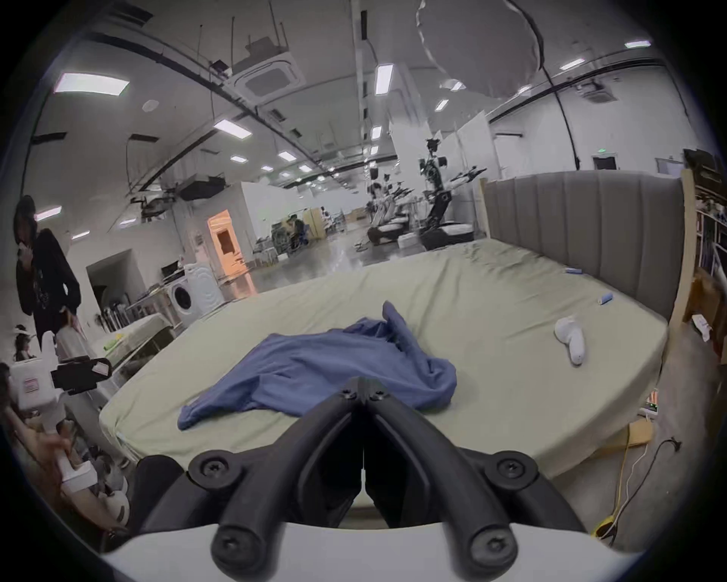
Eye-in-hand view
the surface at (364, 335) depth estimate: 51 centimetres
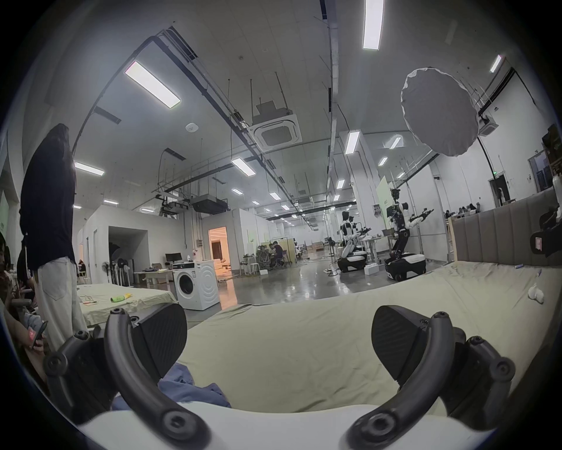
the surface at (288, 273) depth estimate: 547 centimetres
